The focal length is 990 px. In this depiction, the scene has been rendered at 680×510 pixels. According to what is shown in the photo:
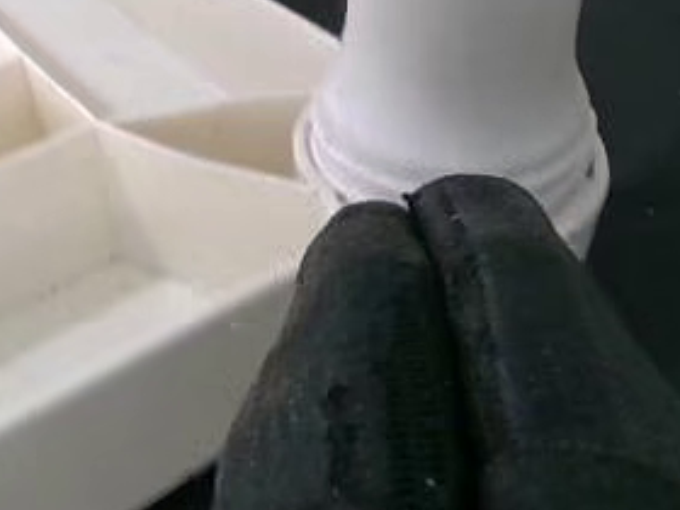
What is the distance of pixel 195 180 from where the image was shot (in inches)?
6.61

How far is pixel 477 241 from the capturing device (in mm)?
78

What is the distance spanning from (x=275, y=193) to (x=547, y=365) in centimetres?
9.6

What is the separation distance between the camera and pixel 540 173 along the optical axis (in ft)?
0.475

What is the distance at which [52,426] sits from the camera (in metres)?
0.124

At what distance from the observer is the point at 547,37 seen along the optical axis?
0.448 ft

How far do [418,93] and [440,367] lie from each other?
0.079 meters

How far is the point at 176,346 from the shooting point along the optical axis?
0.435ft

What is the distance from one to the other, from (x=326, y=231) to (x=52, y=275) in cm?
10.6

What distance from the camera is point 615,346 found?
68 mm

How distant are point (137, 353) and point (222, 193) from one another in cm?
4.3

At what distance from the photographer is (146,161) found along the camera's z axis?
174 millimetres

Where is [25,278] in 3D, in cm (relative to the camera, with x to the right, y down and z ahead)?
(-5.7, 0.4, 18.2)

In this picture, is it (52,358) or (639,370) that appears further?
(52,358)

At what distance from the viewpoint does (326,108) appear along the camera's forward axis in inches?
6.06

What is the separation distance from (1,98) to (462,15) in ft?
0.349

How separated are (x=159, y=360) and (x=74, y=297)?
2.40 inches

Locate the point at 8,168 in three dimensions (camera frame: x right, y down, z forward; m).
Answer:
(-0.056, -0.015, 0.169)

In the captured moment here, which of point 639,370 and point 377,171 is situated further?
point 377,171

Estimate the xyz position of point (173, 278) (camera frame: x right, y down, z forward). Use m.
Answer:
(-0.031, 0.004, 0.188)
